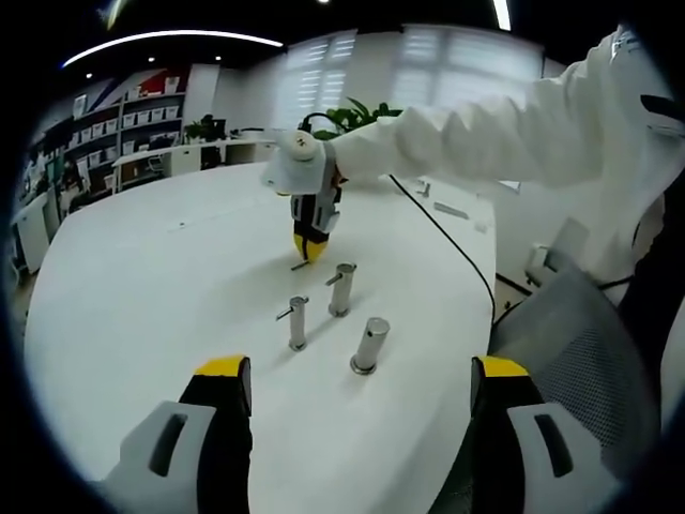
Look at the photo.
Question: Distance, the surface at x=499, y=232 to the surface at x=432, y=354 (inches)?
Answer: 89.5 in

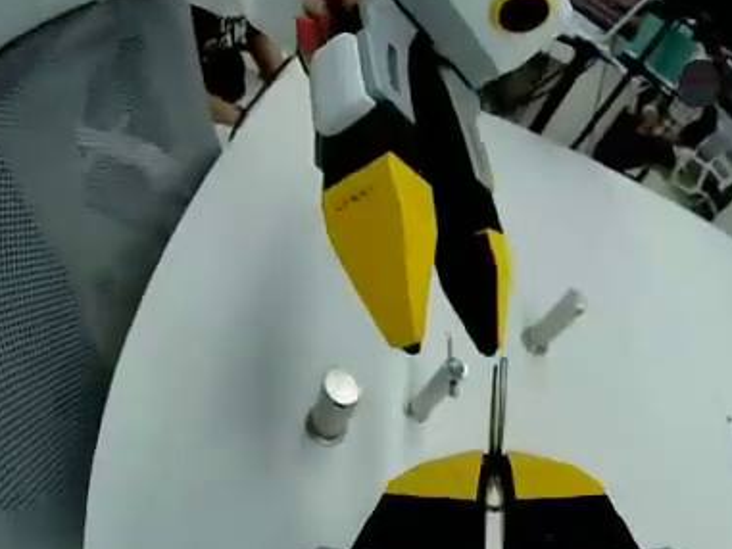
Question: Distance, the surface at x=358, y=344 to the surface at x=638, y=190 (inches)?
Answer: 24.4 in

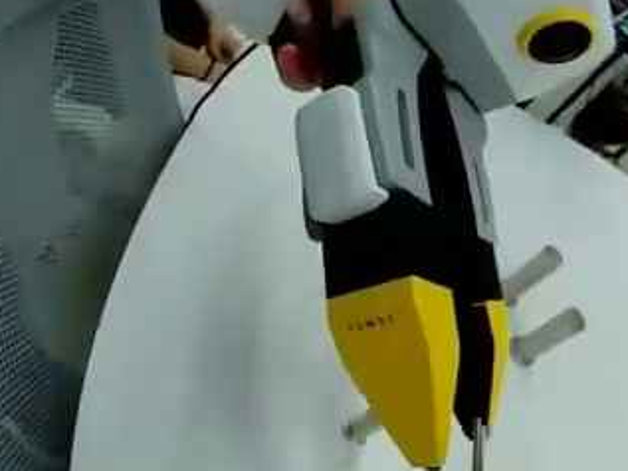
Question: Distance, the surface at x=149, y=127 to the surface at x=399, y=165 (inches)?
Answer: 10.4 in

